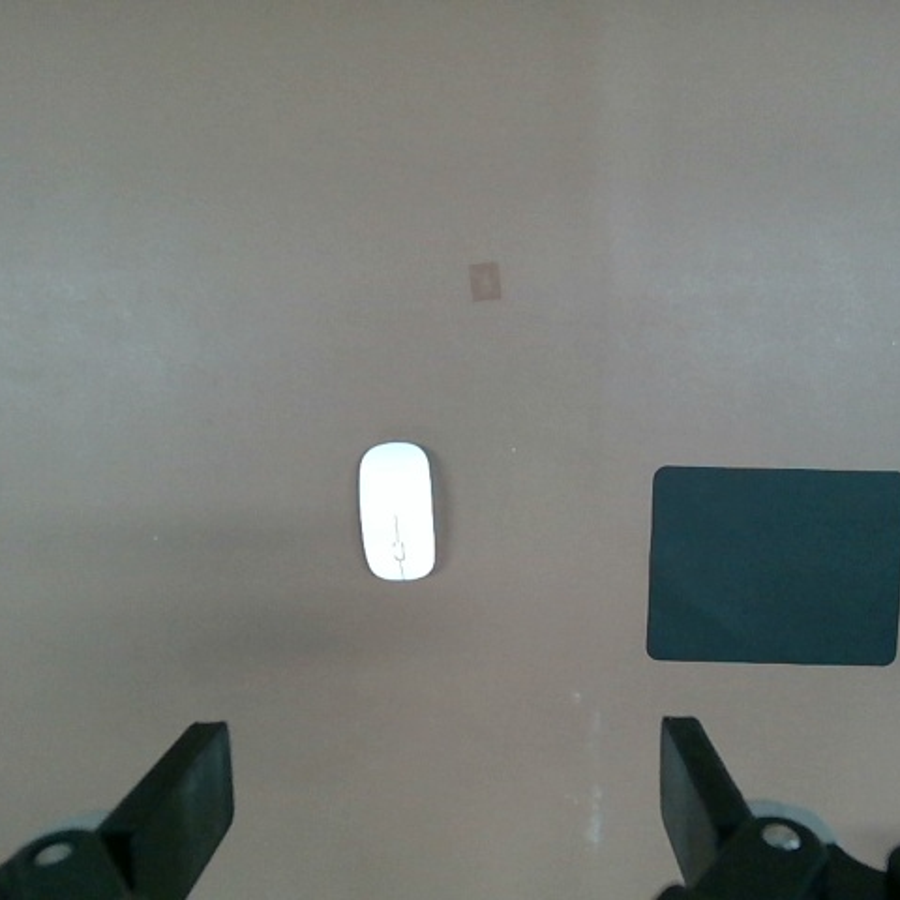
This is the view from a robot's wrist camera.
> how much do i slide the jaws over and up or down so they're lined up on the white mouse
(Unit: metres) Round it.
0.07 m to the left, then 0.02 m up
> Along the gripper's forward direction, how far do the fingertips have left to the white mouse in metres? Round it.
0.42 m
